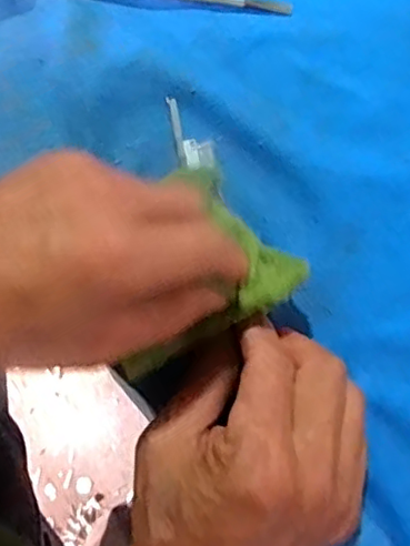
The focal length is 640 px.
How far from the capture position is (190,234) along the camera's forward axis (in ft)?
0.817

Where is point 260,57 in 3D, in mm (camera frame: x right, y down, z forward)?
(31, -120, 337)

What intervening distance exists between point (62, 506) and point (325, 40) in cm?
79.6

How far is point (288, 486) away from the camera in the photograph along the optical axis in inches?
10.48

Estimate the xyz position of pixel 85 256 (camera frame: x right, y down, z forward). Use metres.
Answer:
(-0.042, -0.007, 0.226)

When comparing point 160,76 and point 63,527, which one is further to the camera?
point 63,527

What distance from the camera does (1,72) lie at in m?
0.339

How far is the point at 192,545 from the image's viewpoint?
0.278m

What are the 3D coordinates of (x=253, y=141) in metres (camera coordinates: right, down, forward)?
(0.026, -0.071, 0.331)

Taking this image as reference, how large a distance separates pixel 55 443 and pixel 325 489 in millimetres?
741

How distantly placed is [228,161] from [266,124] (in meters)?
0.029

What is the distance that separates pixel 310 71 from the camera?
338 millimetres

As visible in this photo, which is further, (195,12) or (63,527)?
(63,527)

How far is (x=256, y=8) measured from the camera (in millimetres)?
338

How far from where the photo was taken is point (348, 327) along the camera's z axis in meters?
0.330

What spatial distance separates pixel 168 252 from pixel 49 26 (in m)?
0.176

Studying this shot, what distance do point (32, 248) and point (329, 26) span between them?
214mm

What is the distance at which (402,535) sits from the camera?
32.6cm

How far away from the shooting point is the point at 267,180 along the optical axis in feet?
1.088
